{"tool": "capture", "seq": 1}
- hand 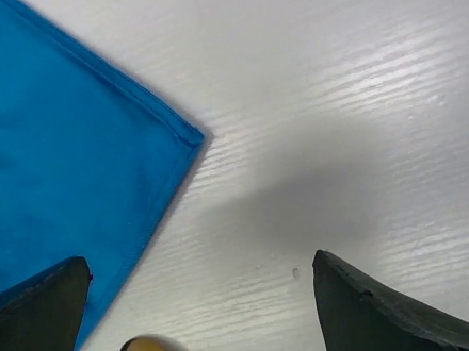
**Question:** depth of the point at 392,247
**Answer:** Around 18.8 cm

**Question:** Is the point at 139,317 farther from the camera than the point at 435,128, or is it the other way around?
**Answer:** The point at 139,317

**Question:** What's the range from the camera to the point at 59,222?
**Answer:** Around 22.7 cm

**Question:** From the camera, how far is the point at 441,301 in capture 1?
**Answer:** Around 18.6 cm

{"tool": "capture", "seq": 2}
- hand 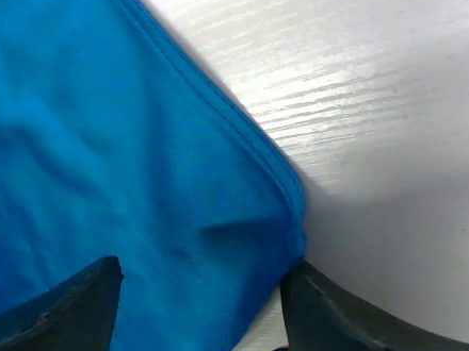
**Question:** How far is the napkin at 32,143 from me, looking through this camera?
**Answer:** Around 19.7 cm

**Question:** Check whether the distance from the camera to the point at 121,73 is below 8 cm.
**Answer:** No

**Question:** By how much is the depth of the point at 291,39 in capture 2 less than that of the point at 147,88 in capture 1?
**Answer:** 7.1 cm

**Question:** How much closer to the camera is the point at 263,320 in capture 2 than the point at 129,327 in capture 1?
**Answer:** 6.7 cm

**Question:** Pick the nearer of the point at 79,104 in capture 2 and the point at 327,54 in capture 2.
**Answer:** The point at 327,54 in capture 2

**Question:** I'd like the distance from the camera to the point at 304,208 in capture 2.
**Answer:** Around 14.3 cm

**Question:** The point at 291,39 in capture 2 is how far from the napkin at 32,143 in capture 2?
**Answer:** Around 13.2 cm

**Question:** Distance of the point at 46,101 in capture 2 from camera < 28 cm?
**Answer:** Yes

